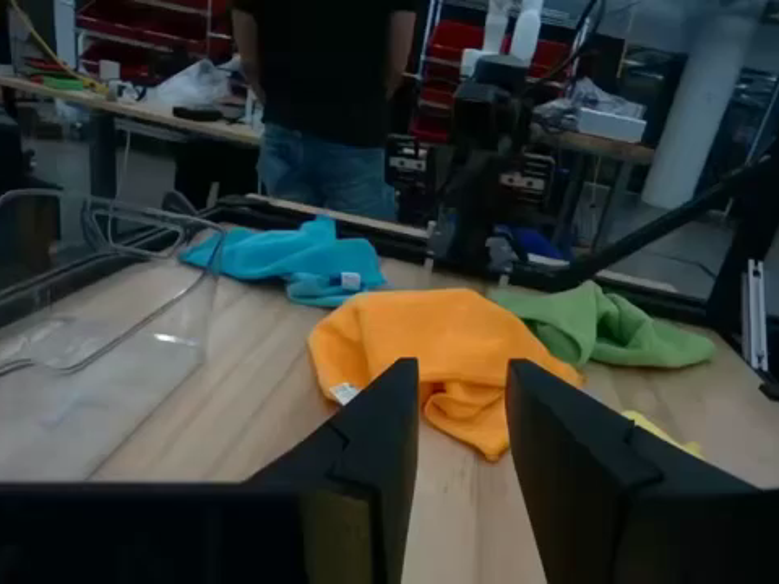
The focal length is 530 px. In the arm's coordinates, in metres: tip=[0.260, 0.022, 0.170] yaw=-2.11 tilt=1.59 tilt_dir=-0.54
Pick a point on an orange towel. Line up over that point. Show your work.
Orange towel: pixel (443, 326)
Where the gripper would land: below the image
Offset right in the image ≈ 0.028 m
Offset up in the image ≈ 0.315 m
Image right, in the arm's axes = (cos(yaw), sin(yaw)) = (cos(-2.11), sin(-2.11)) = (-0.513, -0.858)
Image up, in the arm's axes = (-sin(yaw), cos(yaw)) = (0.858, -0.513)
Move = offset right · image right + offset up · image up = 0.028 · (-0.513, -0.858) + 0.315 · (0.858, -0.513) = (0.256, -0.186) m
New position = tip + move = (0.260, 0.022) + (0.256, -0.186) = (0.516, -0.164) m
Distance to move = √(0.256² + (-0.186)²) = 0.316 m
Lined up before the move (within 0.02 m)? 0.316 ≥ 0.02, so no
